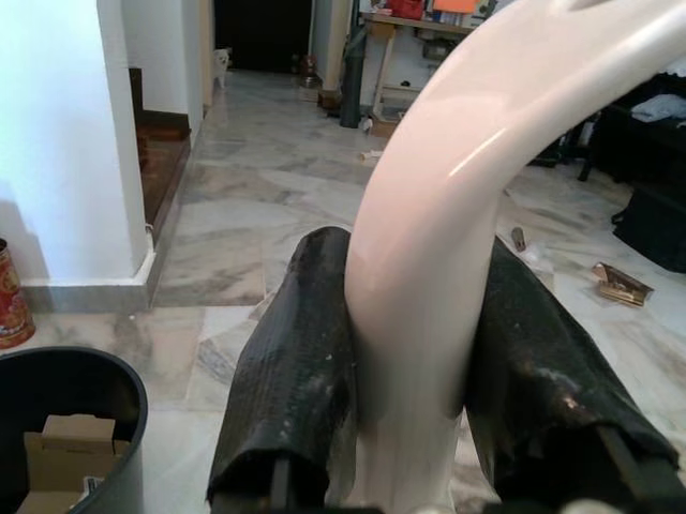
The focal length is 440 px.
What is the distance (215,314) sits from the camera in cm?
107.0

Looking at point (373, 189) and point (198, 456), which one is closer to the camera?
point (373, 189)

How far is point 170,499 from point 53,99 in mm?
767

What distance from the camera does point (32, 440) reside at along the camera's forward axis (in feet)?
1.981

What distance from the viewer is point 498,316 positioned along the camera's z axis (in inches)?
2.42

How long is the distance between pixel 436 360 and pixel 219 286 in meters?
1.167

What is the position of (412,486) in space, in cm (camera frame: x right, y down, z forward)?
(1.3, 4.7, 8.4)

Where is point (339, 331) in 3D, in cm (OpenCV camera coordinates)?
(-0.1, 1.1, 5.8)

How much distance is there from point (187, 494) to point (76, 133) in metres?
0.714

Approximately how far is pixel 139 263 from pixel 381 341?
43.15 inches

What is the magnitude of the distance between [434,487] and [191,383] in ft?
2.945

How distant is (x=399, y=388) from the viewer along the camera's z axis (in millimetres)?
65

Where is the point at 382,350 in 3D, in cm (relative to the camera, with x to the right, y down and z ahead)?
(0.5, 1.4, 6.1)

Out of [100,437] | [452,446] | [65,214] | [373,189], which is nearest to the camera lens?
[373,189]

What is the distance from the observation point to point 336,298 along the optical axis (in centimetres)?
6.2

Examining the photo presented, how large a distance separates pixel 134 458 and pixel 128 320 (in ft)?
1.929

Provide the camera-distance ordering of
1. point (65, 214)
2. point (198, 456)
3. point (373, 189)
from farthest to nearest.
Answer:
point (65, 214) > point (198, 456) > point (373, 189)

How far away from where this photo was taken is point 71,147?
84.9cm

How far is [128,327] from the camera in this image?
98.8 cm

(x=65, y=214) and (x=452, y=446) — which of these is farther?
(x=65, y=214)

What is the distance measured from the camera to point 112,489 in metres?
0.453

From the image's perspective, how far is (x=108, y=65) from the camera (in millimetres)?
808

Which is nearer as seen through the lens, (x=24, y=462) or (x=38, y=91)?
(x=24, y=462)
